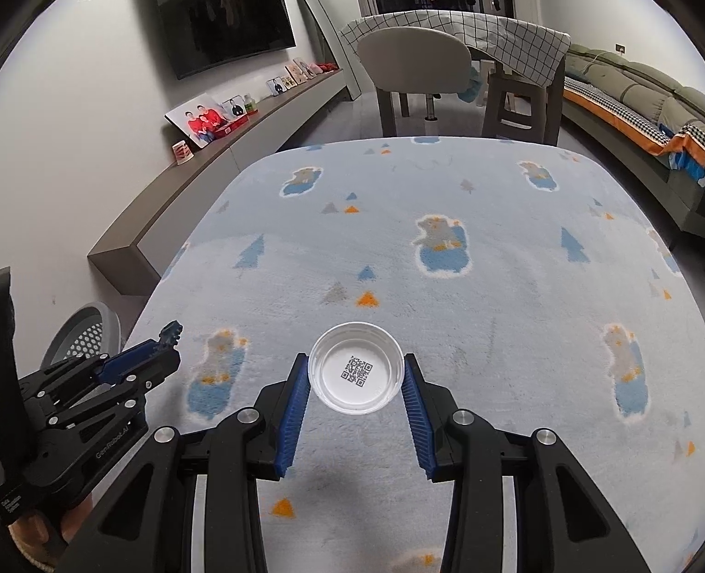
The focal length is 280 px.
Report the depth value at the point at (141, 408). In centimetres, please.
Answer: about 11.0 centimetres
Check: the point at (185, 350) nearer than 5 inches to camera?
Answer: no
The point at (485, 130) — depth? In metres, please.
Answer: about 1.149 metres
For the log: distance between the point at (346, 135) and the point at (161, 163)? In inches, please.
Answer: about 50.8 inches
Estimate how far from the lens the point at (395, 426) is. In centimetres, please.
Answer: about 16.5 centimetres
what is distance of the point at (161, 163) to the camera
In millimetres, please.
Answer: about 880 millimetres
